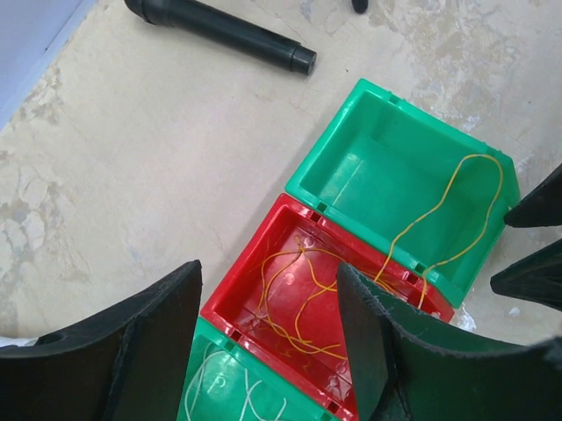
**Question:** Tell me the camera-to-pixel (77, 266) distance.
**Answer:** 369 mm

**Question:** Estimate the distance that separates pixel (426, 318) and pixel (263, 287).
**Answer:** 266 mm

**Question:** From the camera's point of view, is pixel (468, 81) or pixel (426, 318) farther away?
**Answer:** Pixel (468, 81)

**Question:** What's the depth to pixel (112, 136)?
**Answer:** 393 mm

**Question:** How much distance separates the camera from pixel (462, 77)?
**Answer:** 367 mm

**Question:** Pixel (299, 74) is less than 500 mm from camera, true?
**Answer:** Yes

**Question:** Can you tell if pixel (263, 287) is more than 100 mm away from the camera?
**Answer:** Yes

